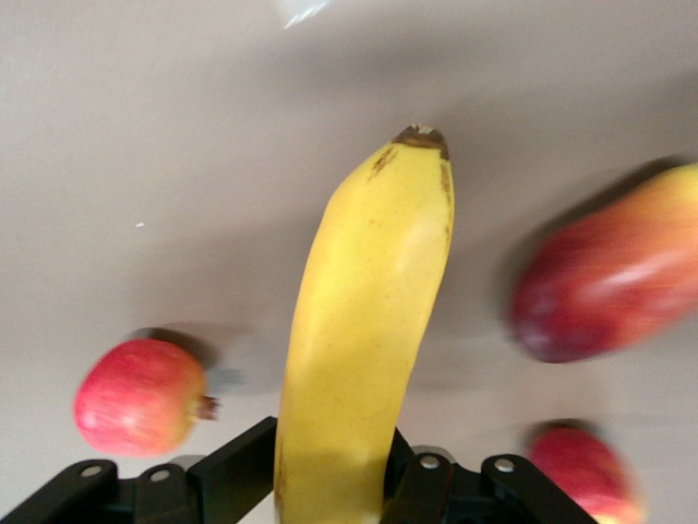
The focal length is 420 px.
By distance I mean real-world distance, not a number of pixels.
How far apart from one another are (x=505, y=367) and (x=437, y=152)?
0.219 meters

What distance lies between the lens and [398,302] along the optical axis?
10.3cm

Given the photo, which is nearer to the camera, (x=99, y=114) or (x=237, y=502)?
(x=237, y=502)

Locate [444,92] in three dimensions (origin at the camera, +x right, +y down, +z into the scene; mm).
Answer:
(43, -82, 197)

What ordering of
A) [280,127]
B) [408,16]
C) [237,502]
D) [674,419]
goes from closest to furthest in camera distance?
[237,502] < [408,16] < [280,127] < [674,419]

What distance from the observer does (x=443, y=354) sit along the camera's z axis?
28.7 centimetres

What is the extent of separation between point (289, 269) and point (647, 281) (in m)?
0.184

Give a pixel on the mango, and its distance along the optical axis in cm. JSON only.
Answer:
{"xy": [610, 278], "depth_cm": 18.4}

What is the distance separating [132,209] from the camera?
0.246 meters

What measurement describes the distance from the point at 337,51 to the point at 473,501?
0.599 feet

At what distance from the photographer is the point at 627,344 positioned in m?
0.199

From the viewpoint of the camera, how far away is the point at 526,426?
1.047 feet

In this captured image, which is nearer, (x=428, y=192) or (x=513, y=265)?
(x=428, y=192)

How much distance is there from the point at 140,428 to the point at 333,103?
0.220 meters

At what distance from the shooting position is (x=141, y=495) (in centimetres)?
9.9

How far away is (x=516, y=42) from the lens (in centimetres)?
18.3

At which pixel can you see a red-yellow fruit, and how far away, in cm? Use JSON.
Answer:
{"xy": [140, 395], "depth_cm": 25.5}

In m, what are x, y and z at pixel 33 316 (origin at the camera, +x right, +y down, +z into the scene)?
(-0.230, 0.035, 0.302)

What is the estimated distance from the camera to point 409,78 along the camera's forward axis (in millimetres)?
195
